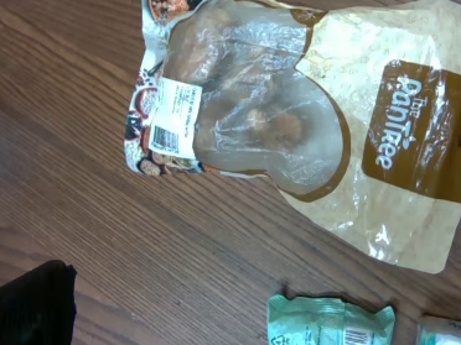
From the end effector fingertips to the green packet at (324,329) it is 17.6 centimeters.
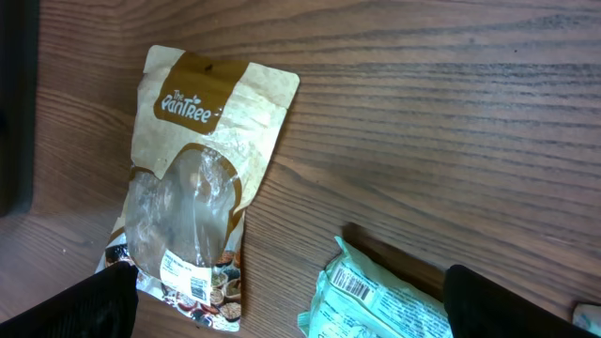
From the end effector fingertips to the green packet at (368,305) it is 12.9 centimeters.
